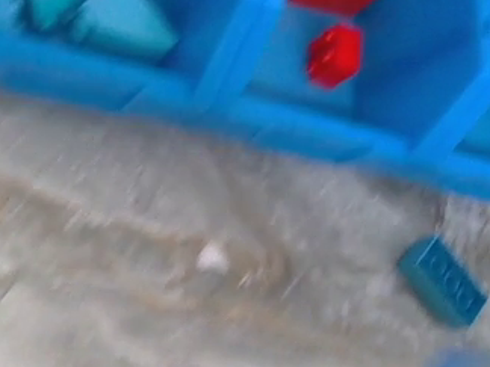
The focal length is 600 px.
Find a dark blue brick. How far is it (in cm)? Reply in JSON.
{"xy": [442, 280], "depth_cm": 41.7}
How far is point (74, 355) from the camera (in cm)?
33.3
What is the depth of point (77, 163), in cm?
35.3
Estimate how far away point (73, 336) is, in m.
0.335
